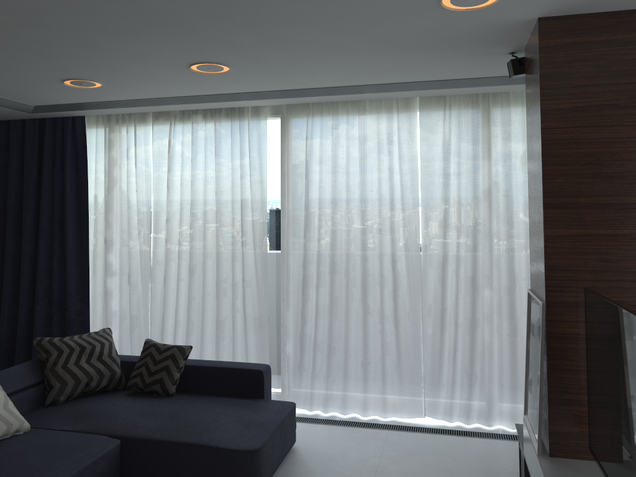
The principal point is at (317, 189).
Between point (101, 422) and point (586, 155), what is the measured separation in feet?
10.5

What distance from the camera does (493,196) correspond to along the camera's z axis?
4237 millimetres

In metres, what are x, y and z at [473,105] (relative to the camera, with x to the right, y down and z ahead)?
(1.21, -0.65, 4.27)

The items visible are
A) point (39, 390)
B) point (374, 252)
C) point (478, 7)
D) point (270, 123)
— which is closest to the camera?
point (478, 7)

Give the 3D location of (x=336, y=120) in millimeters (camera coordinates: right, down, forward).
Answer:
(156, -572, 4520)

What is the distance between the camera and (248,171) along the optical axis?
4795 mm

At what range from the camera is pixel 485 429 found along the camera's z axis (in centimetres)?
413

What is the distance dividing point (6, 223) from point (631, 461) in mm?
5366

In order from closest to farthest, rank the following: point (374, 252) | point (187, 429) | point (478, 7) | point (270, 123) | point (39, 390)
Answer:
point (478, 7) < point (187, 429) < point (39, 390) < point (374, 252) < point (270, 123)

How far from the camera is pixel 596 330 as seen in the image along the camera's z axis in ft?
7.34

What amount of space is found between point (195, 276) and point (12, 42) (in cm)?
252

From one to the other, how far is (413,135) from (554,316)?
84.5 inches

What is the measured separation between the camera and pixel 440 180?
436 centimetres

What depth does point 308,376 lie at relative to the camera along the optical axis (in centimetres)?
453

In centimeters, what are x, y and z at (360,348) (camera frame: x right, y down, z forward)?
(34, 128, 443)

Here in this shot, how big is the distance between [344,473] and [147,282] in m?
2.46

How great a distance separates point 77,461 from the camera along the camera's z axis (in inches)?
116

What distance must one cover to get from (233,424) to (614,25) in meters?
3.07

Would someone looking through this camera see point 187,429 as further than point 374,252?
No

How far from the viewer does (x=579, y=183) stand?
254 cm

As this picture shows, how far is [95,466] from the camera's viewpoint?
3.00 m

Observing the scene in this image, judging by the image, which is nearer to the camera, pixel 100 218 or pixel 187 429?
pixel 187 429

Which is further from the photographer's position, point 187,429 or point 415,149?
point 415,149
